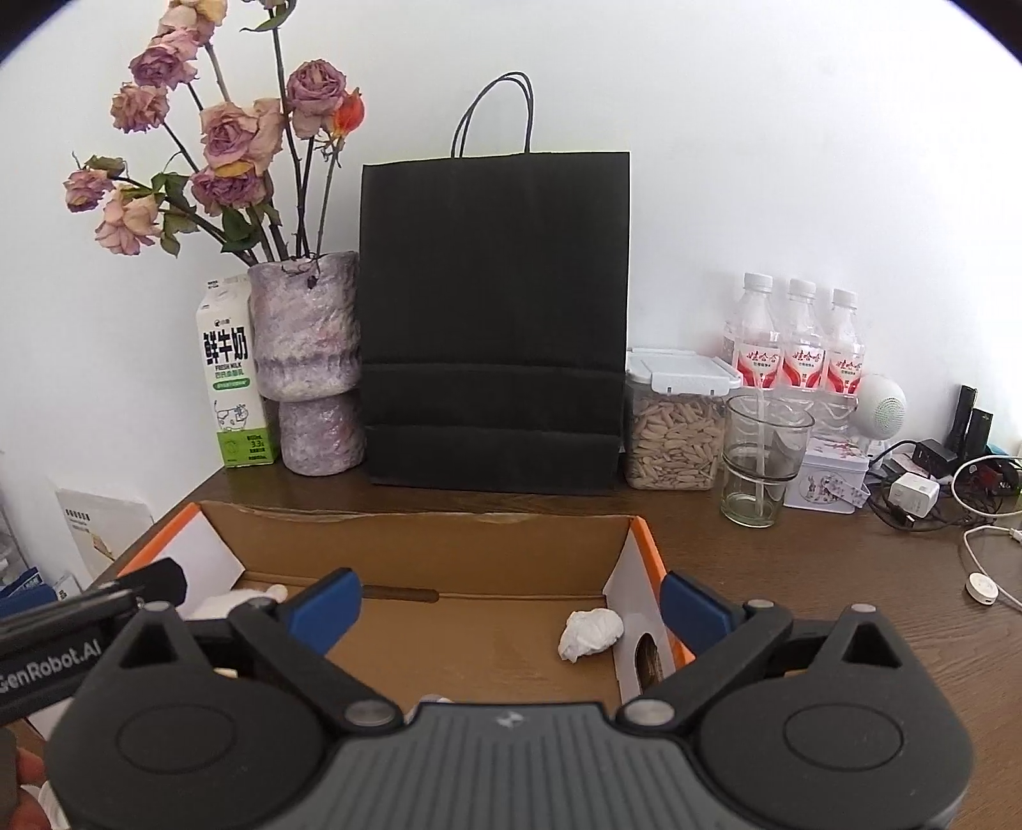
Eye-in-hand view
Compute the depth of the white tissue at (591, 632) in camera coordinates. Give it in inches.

Estimated at 10.7 inches.

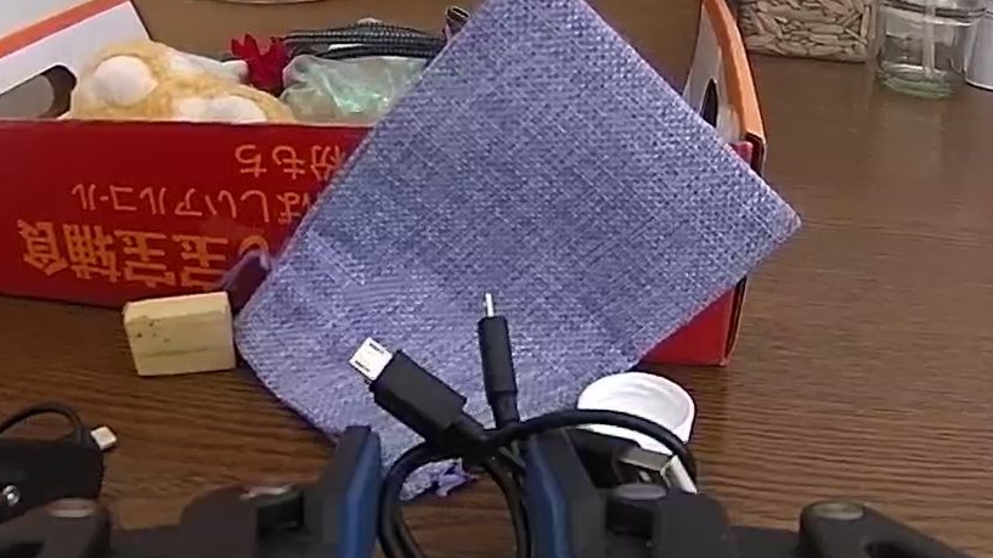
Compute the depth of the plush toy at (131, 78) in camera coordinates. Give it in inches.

Estimated at 13.3 inches.

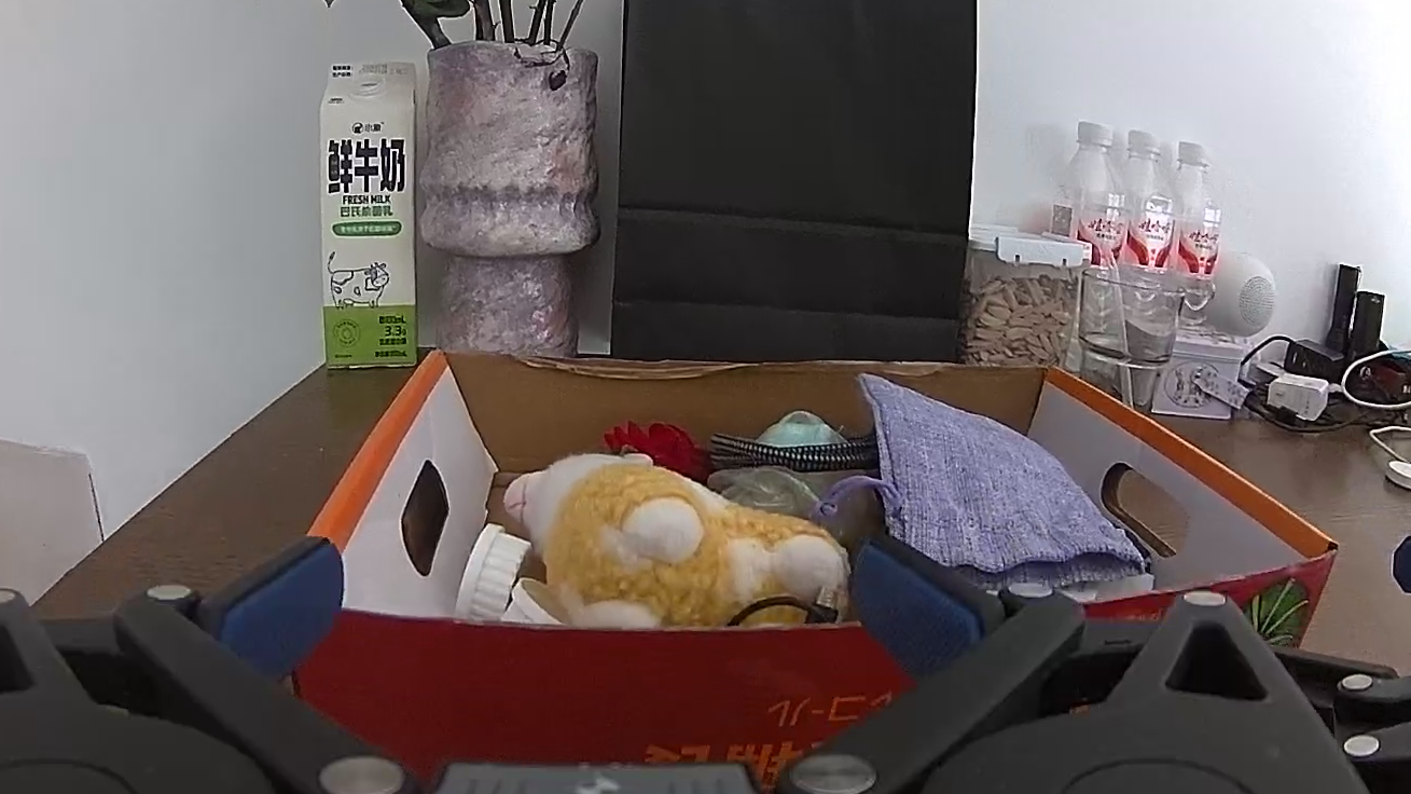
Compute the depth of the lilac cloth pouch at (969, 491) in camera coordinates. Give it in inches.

Estimated at 10.4 inches.

